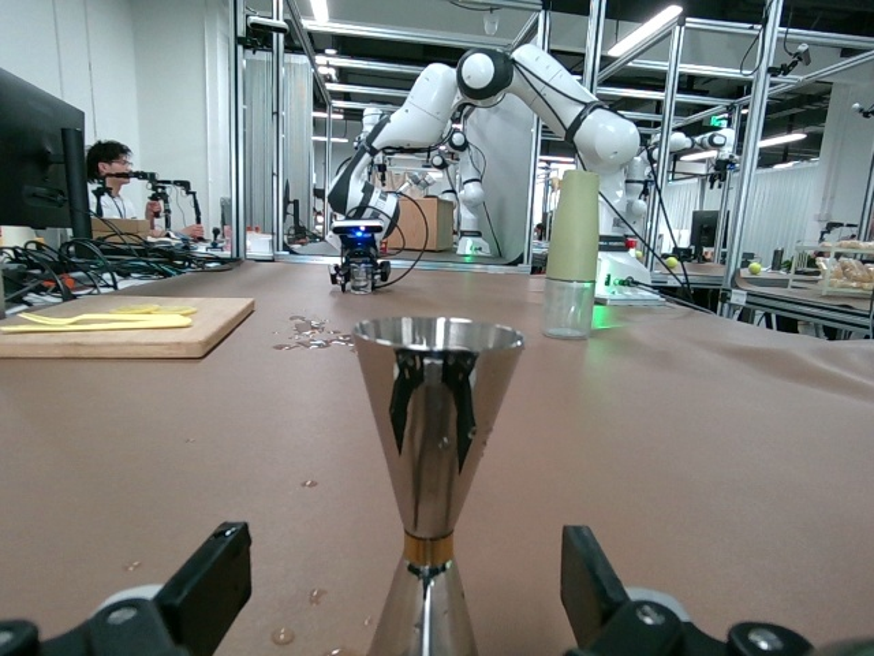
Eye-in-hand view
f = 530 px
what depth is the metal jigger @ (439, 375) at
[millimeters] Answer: 131 mm
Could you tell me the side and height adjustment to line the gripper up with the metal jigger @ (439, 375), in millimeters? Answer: Right: 10 mm / up: 55 mm
